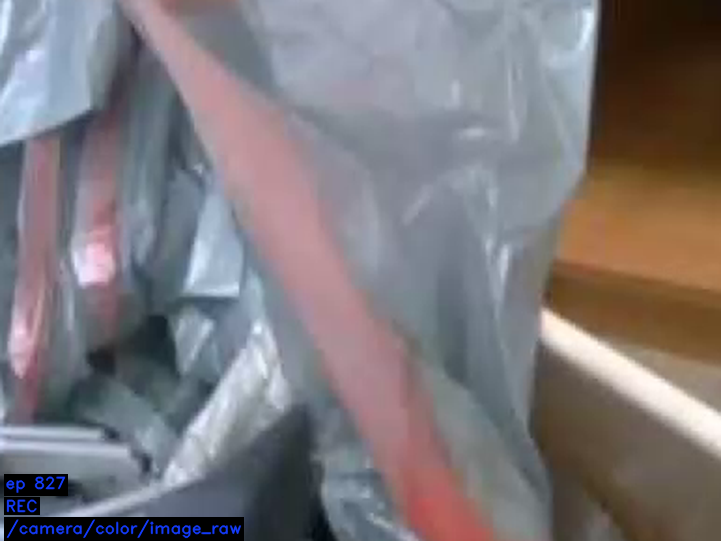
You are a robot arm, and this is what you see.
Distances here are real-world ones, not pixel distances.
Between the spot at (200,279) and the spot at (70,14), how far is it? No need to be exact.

about 19 cm

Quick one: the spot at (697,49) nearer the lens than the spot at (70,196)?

yes

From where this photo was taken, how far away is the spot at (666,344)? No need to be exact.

about 59 cm

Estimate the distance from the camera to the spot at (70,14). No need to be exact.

about 78 cm

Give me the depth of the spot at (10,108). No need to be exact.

about 77 cm

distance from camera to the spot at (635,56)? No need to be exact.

about 67 cm

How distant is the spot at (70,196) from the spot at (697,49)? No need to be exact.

about 49 cm

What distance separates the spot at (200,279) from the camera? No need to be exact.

about 77 cm

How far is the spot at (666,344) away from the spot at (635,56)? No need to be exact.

about 17 cm

